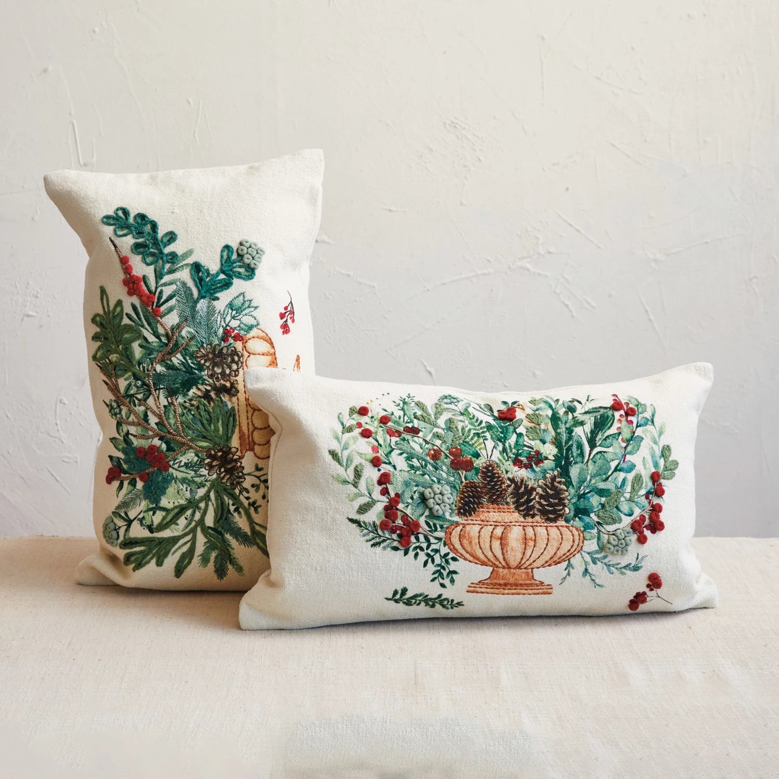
Work out how far the cream lumbar pillow at x=478, y=499 is from the camera's viewpoint.
A. 6.5 m
B. 3.2 m
C. 1.6 m
D. 13.2 m
C.
